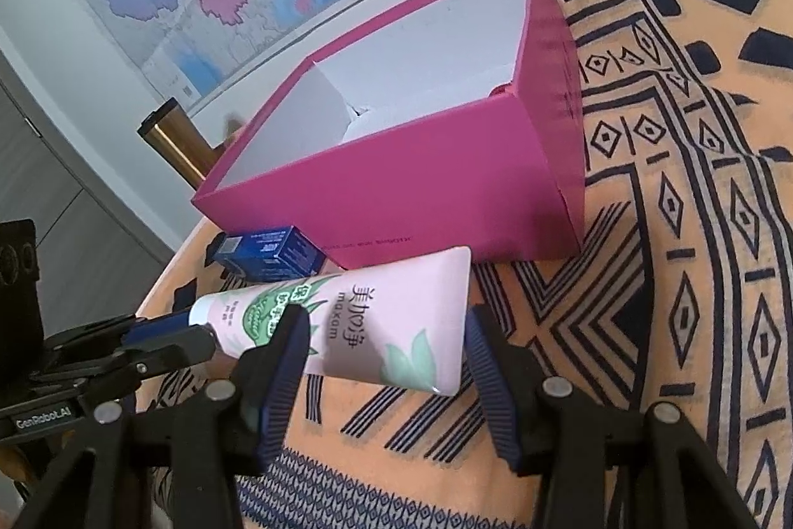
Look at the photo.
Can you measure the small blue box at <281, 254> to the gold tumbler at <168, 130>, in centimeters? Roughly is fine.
I'd say 41 cm.
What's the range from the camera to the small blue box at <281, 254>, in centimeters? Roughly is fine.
Somewhere near 26 cm.
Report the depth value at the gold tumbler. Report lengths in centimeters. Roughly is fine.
That's 53 cm.
